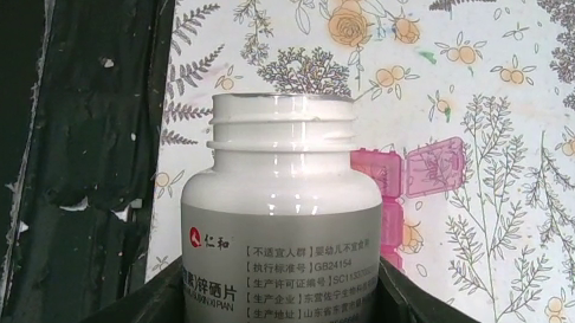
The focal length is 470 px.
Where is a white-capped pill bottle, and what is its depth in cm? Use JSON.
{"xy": [282, 221], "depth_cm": 9.5}
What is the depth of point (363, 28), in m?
0.309
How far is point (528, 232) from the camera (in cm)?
28.7
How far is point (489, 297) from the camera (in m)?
0.276
